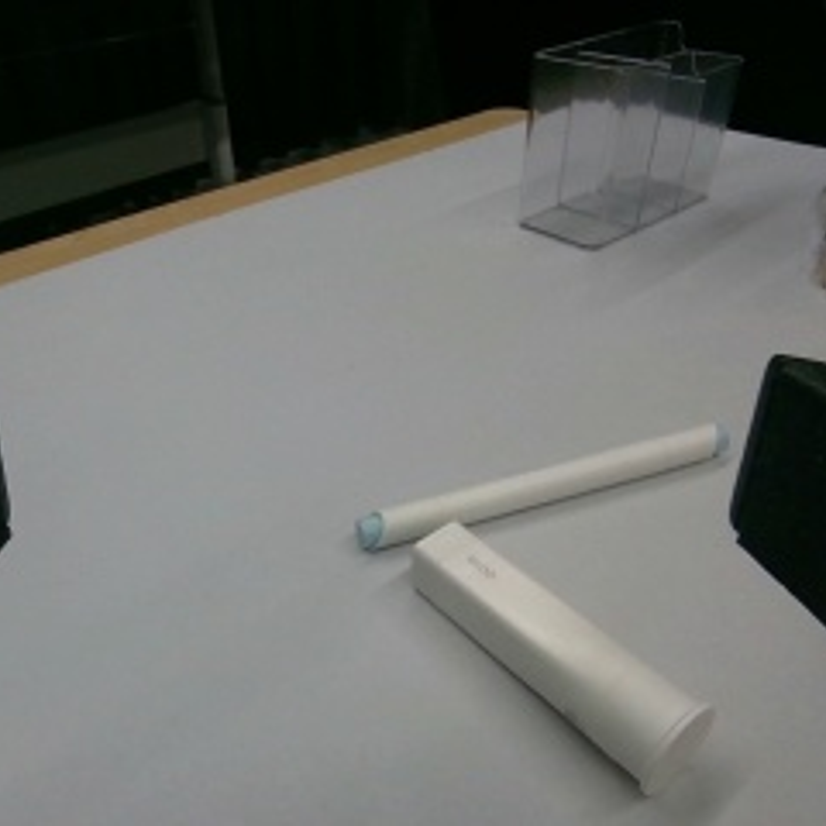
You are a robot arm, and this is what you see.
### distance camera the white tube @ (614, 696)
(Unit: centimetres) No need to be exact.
Around 19 centimetres

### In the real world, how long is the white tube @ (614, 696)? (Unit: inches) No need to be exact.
Around 3 inches

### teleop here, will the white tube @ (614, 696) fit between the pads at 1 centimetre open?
No

